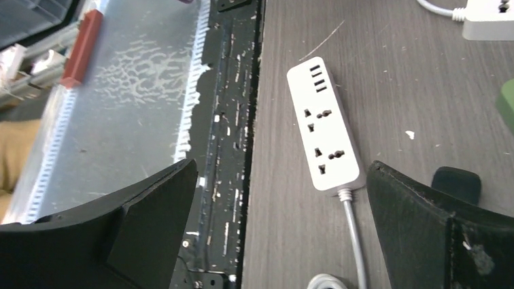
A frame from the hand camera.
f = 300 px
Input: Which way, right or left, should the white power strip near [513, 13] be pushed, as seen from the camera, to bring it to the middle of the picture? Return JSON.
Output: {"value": "left"}
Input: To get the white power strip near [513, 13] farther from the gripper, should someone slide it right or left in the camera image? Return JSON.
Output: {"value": "right"}
